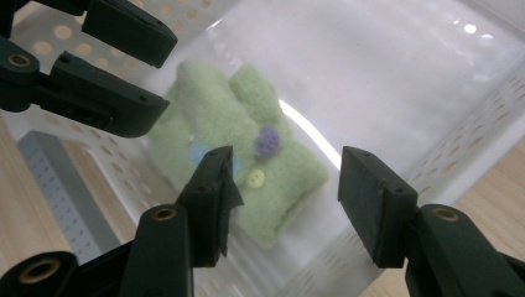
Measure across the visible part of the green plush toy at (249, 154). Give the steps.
Real size ≈ 10.1 cm
Edges: (170, 91), (305, 199)
Apparent size = √((305 - 170)² + (199 - 91)²) = 173 px
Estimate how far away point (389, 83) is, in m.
0.19
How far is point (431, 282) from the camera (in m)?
0.06
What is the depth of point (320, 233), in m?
0.17
